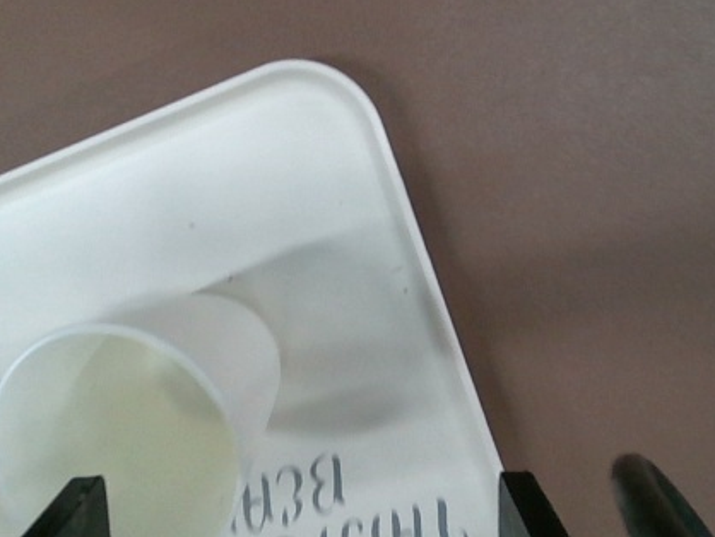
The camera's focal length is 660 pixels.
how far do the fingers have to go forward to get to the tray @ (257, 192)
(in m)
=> 0.096m.
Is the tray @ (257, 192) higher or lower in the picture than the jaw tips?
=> Higher.
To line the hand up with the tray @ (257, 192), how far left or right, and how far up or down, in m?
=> Left 0.022m, up 0.068m.
